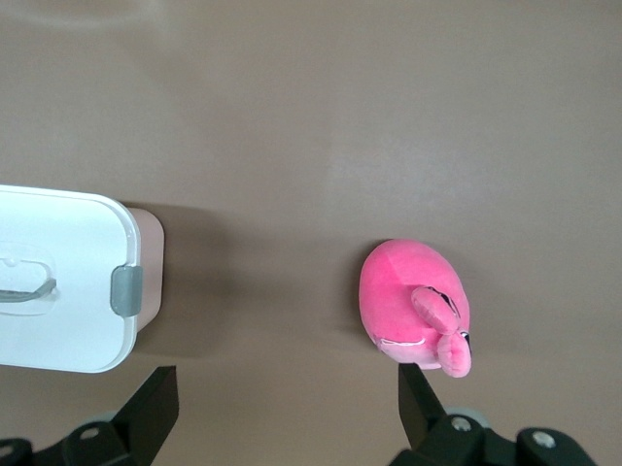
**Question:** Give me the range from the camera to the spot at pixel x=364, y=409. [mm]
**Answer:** 634 mm

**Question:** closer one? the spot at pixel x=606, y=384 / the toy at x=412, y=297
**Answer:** The toy at x=412, y=297

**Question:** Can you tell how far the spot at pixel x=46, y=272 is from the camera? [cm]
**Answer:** 47.6 cm

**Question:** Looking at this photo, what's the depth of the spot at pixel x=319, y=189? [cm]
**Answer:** 60.7 cm

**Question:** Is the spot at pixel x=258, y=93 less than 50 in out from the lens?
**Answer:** Yes

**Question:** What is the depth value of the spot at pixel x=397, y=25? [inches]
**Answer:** 22.7 in

